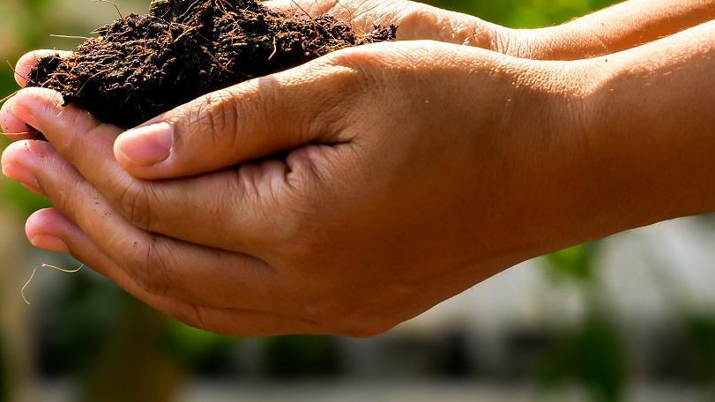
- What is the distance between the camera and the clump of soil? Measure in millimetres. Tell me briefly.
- Maybe 488 mm.
